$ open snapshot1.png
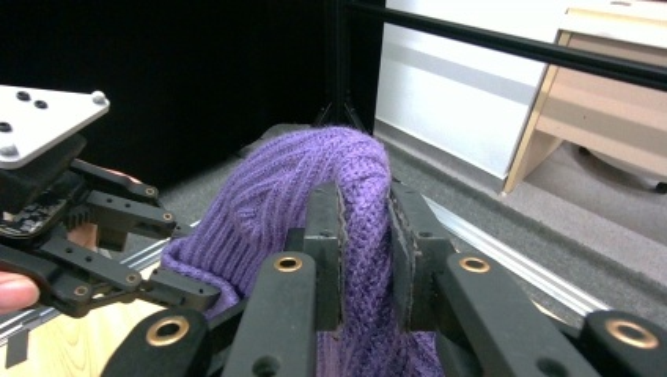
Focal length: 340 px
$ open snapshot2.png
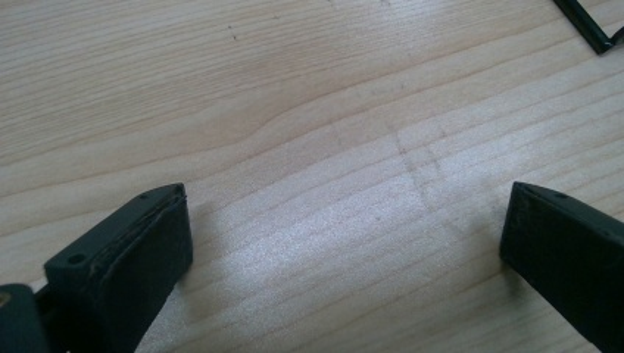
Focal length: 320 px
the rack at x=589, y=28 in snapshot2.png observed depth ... 12.4 cm
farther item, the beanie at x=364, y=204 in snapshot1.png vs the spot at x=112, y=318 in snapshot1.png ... the spot at x=112, y=318 in snapshot1.png
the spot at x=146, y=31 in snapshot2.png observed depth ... 13.1 cm
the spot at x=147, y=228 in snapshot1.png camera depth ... 22.1 cm
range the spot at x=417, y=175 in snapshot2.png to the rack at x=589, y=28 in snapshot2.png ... 9.5 cm
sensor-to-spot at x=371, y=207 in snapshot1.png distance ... 9.7 cm
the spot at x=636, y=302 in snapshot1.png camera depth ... 106.1 cm
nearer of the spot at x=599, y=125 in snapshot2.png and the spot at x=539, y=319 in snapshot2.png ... the spot at x=539, y=319 in snapshot2.png
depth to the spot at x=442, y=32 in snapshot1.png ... 102.4 cm
